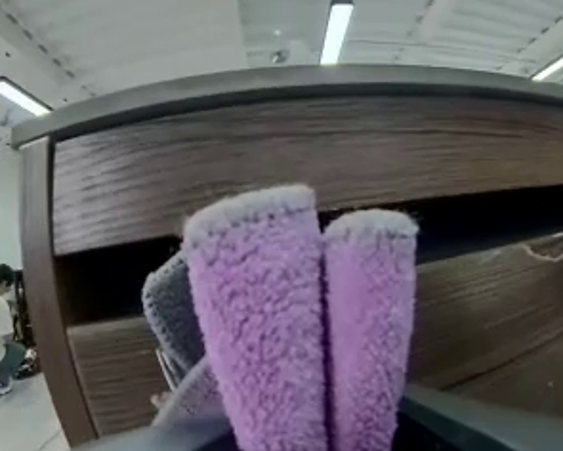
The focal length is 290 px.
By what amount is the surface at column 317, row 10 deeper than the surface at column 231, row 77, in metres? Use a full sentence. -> Taking the surface at column 231, row 77 as the reference, the surface at column 317, row 10 is farther away by 2.32 m.
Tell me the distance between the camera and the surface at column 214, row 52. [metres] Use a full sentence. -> Seen from the camera, the surface at column 214, row 52 lies at a depth of 2.92 m.
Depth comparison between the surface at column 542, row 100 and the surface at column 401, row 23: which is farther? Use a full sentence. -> Out of the surface at column 542, row 100 and the surface at column 401, row 23, the one further from the camera is the surface at column 401, row 23.
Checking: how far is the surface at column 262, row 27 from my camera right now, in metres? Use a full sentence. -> The surface at column 262, row 27 lies at roughly 2.64 m from the camera.
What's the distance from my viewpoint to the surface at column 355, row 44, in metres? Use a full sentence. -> From the viewpoint of this photo, the surface at column 355, row 44 is 2.97 m away.
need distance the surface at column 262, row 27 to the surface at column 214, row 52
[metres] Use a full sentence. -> The estimated distance from the surface at column 214, row 52 to the surface at column 262, row 27 is 0.60 m.
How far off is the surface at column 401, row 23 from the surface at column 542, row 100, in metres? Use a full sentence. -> Measured in 3D, the distance from the surface at column 542, row 100 to the surface at column 401, row 23 is 3.43 m.
